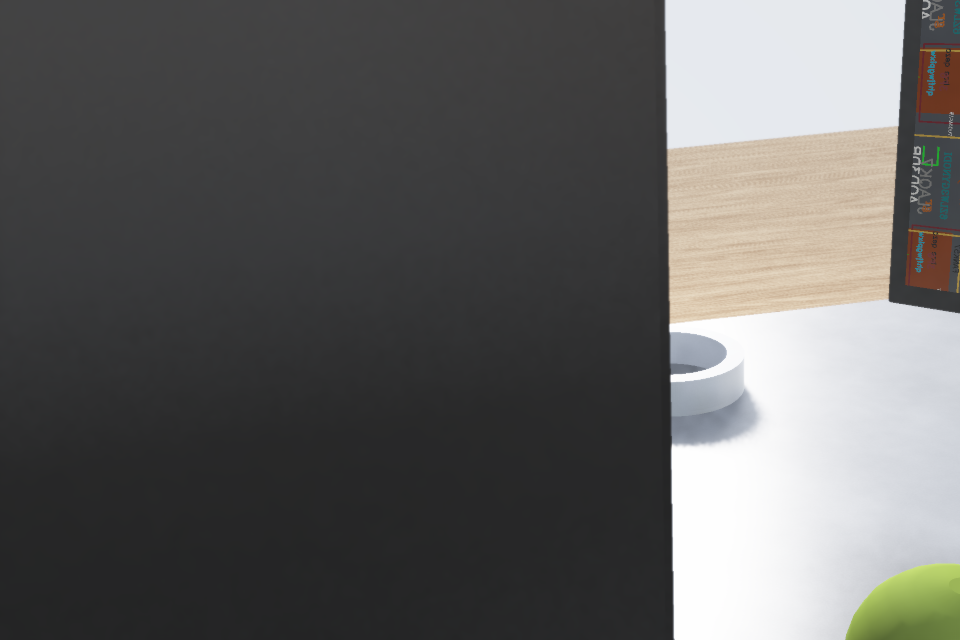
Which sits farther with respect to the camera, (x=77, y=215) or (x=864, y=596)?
(x=864, y=596)

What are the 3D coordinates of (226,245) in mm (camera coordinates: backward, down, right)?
(-215, -15, -49)

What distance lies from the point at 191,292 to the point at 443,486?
0.068m

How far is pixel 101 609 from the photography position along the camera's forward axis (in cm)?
23.7

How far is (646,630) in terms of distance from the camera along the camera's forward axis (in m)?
0.261

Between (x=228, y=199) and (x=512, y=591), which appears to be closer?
(x=228, y=199)

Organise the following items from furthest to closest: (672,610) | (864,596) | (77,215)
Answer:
(864,596) > (672,610) > (77,215)

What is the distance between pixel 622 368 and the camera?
0.780 feet

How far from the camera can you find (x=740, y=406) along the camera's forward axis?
70.7cm

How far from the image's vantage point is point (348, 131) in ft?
0.695

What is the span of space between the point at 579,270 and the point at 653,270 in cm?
1.6

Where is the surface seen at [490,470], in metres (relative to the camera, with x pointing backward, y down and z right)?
(-0.241, 0.033, 0.002)

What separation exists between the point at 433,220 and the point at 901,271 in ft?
1.499

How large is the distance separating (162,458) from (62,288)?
0.041 m

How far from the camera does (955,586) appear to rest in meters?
0.388

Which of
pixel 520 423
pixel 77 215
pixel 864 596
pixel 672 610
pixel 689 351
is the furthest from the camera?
pixel 689 351

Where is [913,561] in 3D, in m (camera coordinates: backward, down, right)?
(-0.532, 0.116, 0.209)

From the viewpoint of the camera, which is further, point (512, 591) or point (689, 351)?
point (689, 351)

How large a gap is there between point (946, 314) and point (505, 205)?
2.297ft

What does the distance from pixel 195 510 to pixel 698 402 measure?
505 millimetres

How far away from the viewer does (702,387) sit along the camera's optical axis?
27.36 inches

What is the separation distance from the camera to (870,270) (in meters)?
3.416

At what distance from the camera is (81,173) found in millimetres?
207
